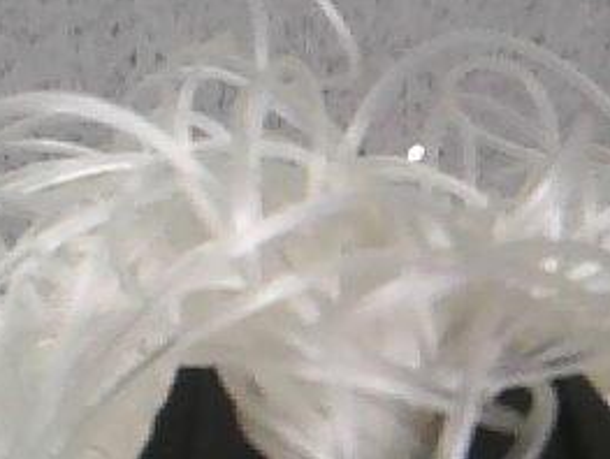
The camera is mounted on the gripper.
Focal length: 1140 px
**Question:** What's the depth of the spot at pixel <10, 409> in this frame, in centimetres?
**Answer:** 15.0 cm

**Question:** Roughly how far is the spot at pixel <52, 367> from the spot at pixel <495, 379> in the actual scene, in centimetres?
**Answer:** 6.1 cm

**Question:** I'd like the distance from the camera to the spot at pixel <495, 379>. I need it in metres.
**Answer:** 0.101 m

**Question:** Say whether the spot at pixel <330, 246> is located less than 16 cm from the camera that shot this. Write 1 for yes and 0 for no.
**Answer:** 1

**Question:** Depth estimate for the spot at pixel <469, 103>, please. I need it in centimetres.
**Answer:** 35.6 cm

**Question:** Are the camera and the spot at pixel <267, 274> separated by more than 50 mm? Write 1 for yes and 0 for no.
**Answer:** 1

